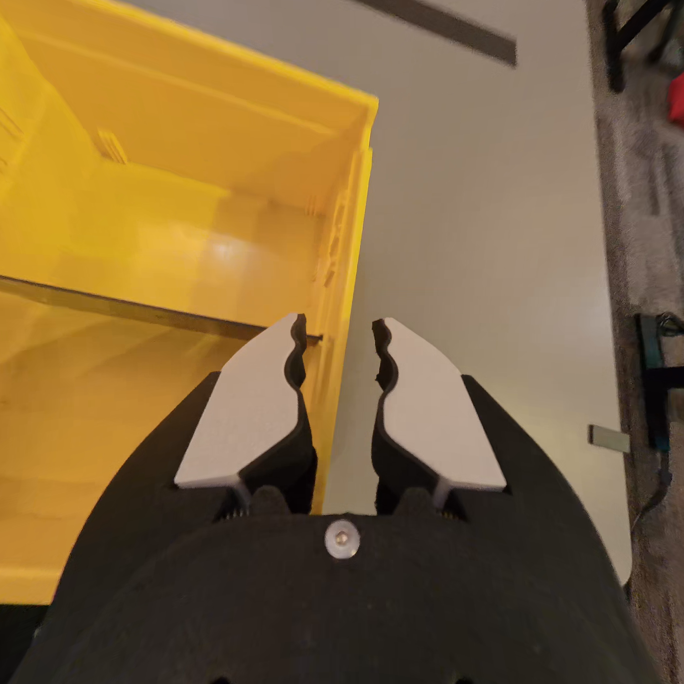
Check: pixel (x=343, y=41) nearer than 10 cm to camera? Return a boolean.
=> false
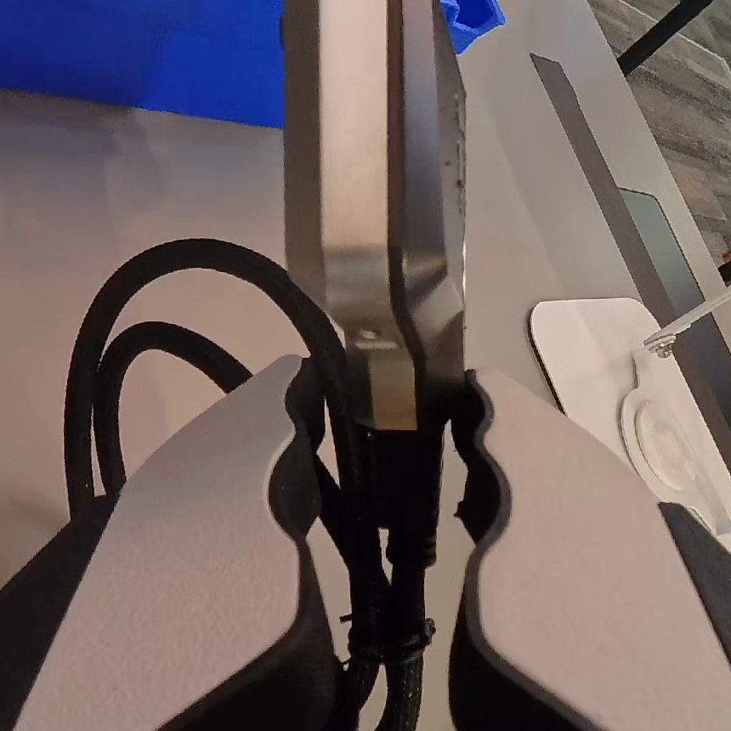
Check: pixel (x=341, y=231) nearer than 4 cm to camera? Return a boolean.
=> false
